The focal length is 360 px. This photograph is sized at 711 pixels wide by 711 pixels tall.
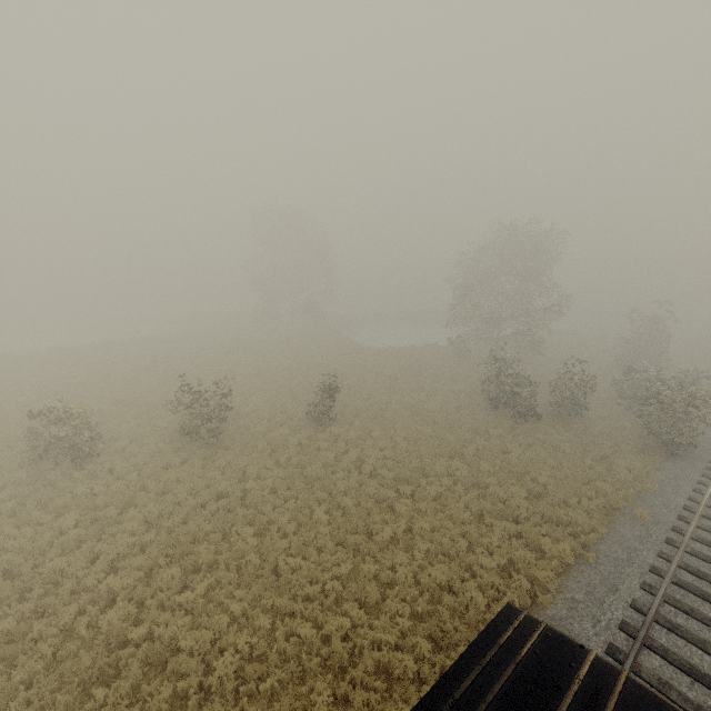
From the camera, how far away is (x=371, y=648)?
9523 mm

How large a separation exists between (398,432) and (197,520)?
38.0 ft

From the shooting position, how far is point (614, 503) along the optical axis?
15.3 metres

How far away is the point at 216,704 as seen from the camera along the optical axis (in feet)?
25.4

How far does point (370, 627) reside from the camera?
33.1 feet

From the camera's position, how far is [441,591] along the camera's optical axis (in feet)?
35.8

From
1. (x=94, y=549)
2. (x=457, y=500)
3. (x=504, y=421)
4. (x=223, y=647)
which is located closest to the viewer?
(x=223, y=647)

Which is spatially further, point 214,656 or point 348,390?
point 348,390

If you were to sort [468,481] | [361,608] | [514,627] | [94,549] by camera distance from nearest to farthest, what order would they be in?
1. [514,627]
2. [361,608]
3. [94,549]
4. [468,481]

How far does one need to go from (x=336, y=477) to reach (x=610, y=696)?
13733 mm

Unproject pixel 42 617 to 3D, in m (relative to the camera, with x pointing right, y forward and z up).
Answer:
(-8.80, 10.01, -7.37)

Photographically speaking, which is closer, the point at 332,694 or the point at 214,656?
the point at 332,694

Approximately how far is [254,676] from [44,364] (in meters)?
34.5

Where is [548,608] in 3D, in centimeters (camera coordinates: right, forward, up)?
(564, 1041, -740)

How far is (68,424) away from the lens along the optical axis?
1664cm

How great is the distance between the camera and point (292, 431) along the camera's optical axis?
2089cm

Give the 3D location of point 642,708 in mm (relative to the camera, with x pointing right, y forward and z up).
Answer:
(2872, 3555, -3527)

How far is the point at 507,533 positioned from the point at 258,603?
9.30m

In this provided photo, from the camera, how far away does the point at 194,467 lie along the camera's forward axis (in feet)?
55.9

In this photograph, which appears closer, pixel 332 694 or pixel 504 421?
pixel 332 694

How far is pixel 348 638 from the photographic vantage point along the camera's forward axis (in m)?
9.77

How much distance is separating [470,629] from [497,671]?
7401mm

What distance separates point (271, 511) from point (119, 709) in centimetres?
664
